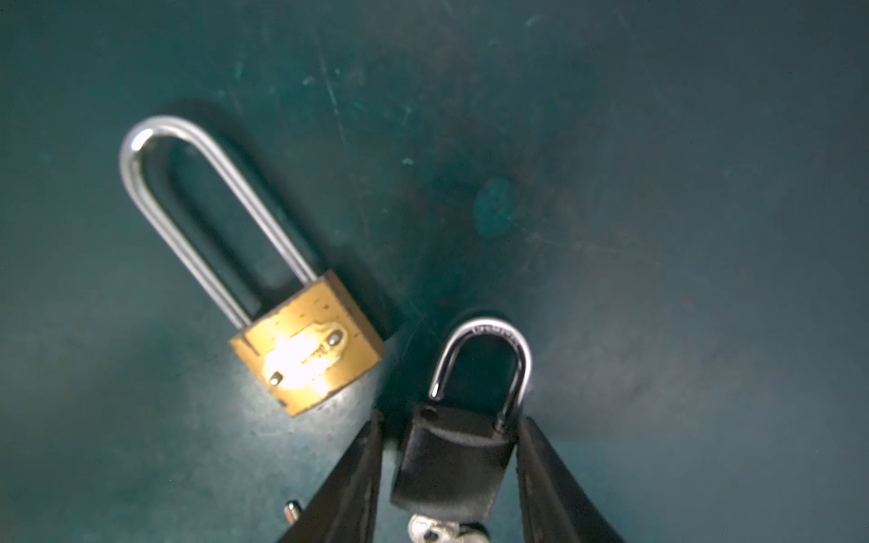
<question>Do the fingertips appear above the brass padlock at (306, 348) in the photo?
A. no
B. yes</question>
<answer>A</answer>
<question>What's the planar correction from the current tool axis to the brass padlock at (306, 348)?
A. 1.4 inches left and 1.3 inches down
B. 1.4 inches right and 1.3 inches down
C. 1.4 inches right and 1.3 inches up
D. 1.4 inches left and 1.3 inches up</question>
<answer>D</answer>
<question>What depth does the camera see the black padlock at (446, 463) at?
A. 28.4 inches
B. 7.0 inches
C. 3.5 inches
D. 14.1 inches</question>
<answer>C</answer>
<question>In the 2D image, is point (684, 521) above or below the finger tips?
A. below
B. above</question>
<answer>A</answer>
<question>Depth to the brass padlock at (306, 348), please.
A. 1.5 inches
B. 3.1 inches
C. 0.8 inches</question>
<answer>B</answer>
